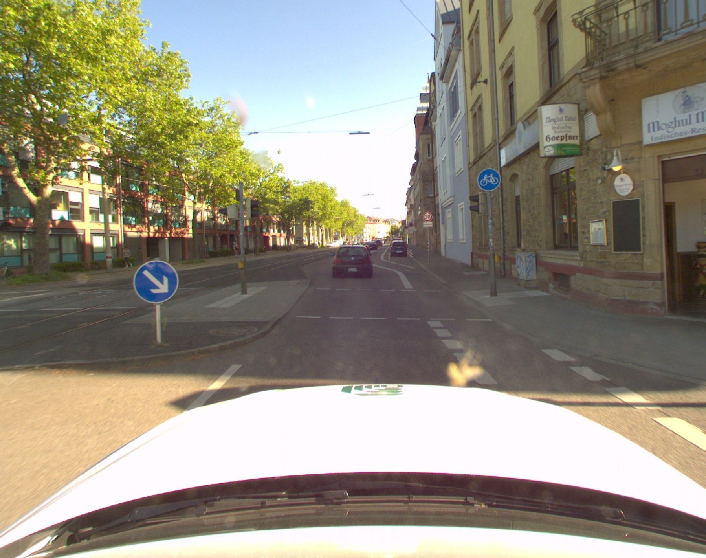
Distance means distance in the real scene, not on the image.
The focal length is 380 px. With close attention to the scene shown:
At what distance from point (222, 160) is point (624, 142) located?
3456 centimetres

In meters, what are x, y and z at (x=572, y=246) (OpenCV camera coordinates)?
(5.45, -0.78, 9.18)

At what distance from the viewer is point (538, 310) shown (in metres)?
7.87

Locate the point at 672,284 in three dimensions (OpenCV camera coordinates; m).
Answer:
(6.62, 0.11, 7.68)

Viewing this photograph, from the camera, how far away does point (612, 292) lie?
711 cm

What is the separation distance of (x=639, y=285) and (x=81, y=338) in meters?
9.70

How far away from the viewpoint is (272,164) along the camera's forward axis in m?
50.6

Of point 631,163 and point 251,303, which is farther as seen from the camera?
point 251,303

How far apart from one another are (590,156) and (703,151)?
6.01 ft

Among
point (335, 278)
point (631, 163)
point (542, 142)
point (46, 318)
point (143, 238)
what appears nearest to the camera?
point (631, 163)

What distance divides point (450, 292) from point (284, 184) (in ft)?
163

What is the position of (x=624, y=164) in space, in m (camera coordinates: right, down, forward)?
(5.01, -2.08, 6.65)

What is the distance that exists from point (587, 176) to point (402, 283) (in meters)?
7.25

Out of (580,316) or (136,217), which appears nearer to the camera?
(580,316)

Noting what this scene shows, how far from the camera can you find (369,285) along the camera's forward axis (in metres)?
13.3

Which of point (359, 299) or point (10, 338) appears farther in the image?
point (359, 299)

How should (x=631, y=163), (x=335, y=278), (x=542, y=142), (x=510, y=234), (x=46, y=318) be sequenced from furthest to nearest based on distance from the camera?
1. (x=335, y=278)
2. (x=510, y=234)
3. (x=46, y=318)
4. (x=542, y=142)
5. (x=631, y=163)

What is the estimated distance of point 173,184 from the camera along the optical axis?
35666 millimetres

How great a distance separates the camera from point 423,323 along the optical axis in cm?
730

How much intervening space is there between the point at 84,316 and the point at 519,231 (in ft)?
40.8

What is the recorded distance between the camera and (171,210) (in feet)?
141

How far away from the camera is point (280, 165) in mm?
52186

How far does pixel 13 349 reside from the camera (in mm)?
6113
